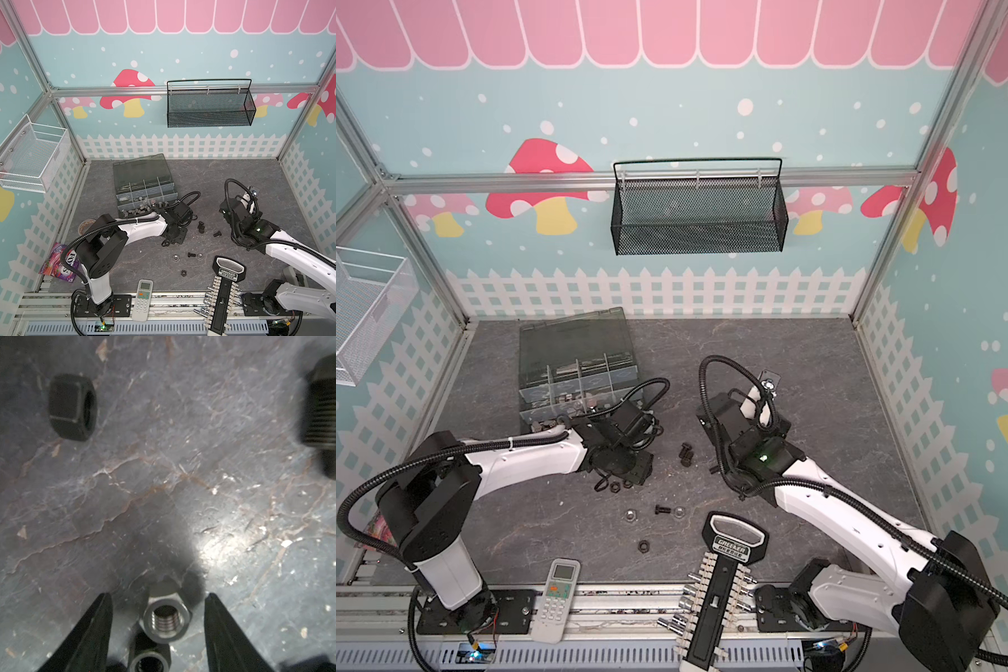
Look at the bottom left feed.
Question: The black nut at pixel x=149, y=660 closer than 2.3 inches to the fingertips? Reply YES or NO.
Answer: YES

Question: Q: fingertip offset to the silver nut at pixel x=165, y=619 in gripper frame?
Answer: right 0.2 inches, down 0.3 inches, back 0.0 inches

